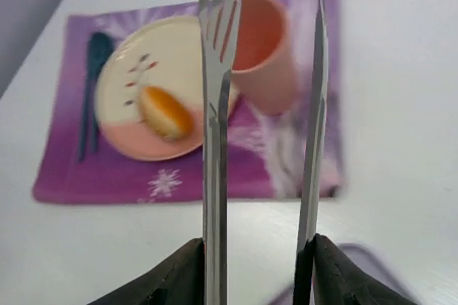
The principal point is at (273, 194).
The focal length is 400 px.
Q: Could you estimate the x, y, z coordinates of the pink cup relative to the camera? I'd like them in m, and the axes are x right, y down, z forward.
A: (-0.009, -0.114, 0.382)
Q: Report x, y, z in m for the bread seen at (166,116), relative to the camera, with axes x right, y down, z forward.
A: (-0.123, -0.090, 0.461)
